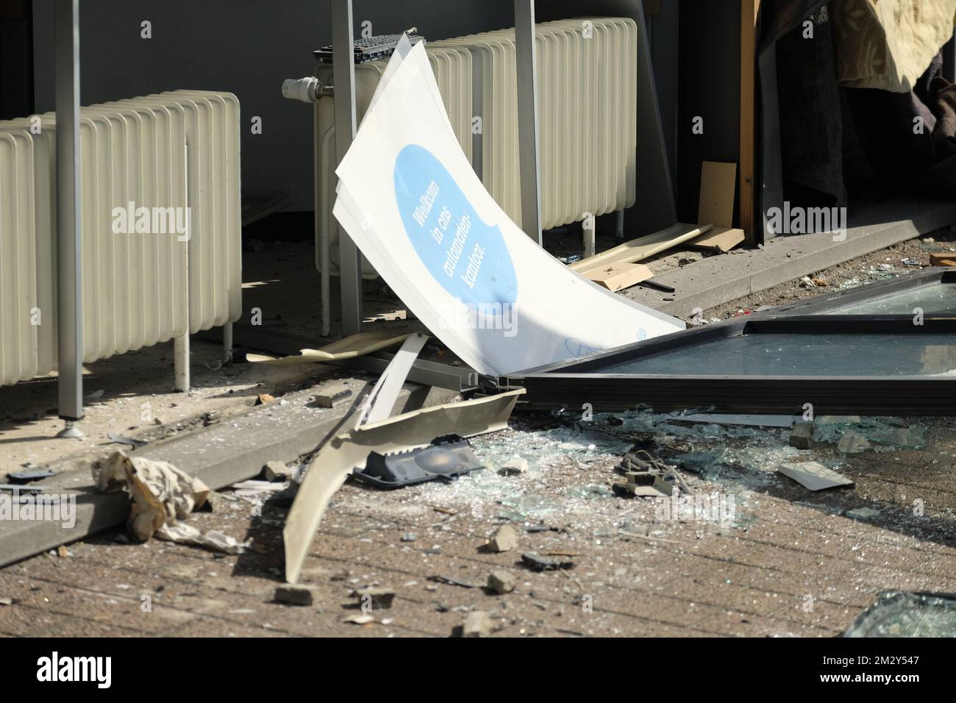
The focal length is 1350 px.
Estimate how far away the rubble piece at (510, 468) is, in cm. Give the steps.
Edges: (497, 473), (527, 463)
Physical span ≈ 11.0 cm
Span in the image = √((527 − 497)² + (473 − 463)²) = 32 px
Distance = focal length × physical span / span in the image = 1350 × 11.0 / 32 = 464.1 cm
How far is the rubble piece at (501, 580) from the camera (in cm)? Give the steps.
Edges: (486, 582), (516, 582)
Physical span ≈ 8.2 cm
Span in the image = 516 − 486 = 30 px
Distance = focal length × physical span / span in the image = 1350 × 8.2 / 30 = 369.0 cm
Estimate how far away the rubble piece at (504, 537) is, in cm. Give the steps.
Edges: (487, 544), (518, 544)
Physical span ≈ 9.2 cm
Span in the image = 518 − 487 = 31 px
Distance = focal length × physical span / span in the image = 1350 × 9.2 / 31 = 400.6 cm
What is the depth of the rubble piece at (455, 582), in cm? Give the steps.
Edges: (427, 576), (474, 588)
Physical span ≈ 13.4 cm
Span in the image = √((474 − 427)² + (588 − 576)²) = 49 px
Distance = focal length × physical span / span in the image = 1350 × 13.4 / 49 = 369.2 cm
